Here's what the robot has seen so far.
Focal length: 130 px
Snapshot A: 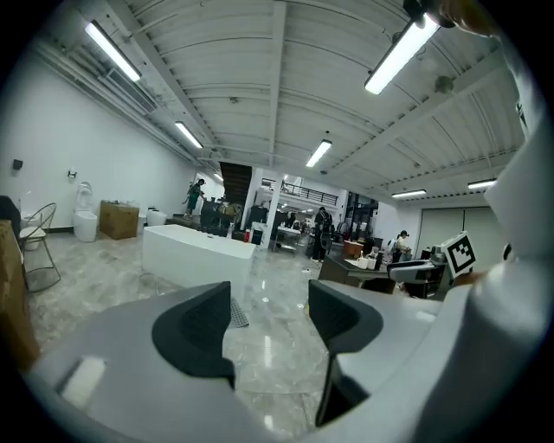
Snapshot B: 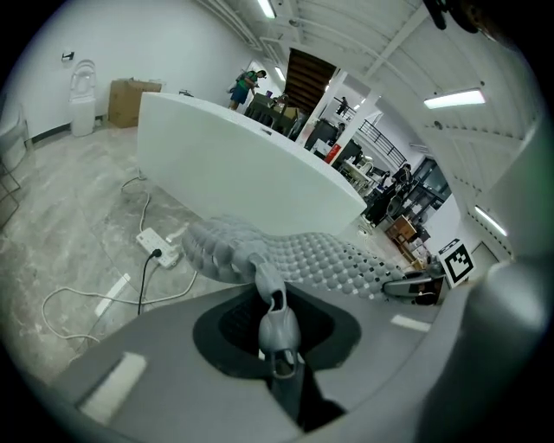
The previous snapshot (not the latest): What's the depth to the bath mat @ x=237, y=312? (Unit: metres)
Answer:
1.14
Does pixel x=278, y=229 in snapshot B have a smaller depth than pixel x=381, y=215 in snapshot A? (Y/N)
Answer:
Y
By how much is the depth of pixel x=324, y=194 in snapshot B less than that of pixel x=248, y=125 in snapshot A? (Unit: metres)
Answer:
2.00
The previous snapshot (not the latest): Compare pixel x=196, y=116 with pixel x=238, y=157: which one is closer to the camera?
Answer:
pixel x=196, y=116
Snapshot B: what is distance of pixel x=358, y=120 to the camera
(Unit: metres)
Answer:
2.20
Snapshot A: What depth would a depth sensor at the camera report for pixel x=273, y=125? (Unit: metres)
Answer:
2.12
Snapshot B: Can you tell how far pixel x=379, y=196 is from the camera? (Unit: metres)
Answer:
2.54
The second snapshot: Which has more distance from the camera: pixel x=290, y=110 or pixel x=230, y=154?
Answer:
pixel x=290, y=110
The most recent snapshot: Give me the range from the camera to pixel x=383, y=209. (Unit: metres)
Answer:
2.53
